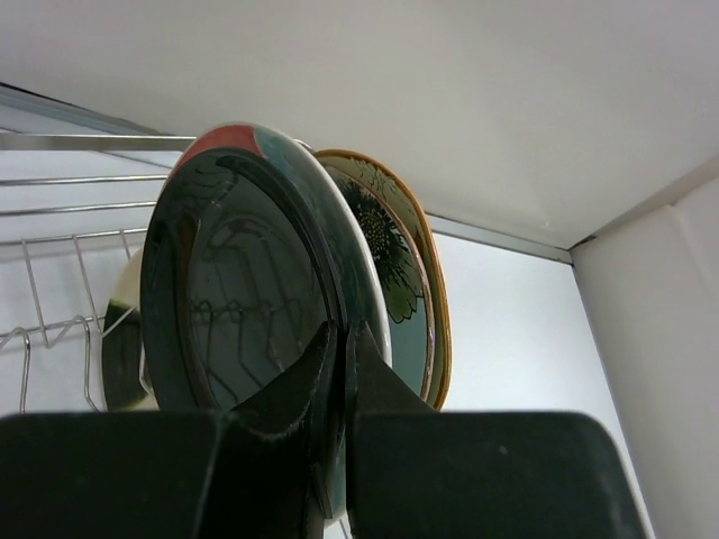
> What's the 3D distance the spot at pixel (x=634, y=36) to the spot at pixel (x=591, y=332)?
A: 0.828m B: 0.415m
B
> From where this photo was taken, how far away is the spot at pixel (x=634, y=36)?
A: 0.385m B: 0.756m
A
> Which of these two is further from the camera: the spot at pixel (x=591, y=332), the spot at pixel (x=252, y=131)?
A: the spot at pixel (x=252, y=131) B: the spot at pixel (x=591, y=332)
B
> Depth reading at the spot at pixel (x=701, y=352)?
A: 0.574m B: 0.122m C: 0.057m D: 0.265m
A
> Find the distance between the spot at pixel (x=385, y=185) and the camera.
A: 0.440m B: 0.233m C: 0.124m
B
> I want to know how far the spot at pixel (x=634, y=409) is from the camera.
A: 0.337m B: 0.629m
B
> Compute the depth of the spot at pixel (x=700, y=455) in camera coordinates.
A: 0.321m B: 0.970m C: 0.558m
C
